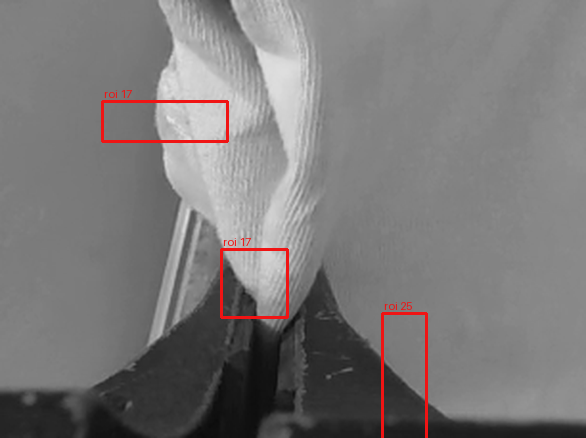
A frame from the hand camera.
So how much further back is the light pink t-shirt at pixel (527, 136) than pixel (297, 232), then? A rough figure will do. 8 centimeters
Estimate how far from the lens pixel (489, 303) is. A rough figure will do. 19 centimeters
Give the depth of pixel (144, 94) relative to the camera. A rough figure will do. 51 centimeters
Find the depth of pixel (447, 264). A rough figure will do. 17 centimeters
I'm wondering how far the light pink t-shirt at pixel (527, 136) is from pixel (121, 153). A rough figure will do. 36 centimeters
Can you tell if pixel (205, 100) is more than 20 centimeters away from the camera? No
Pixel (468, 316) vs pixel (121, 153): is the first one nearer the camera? Yes
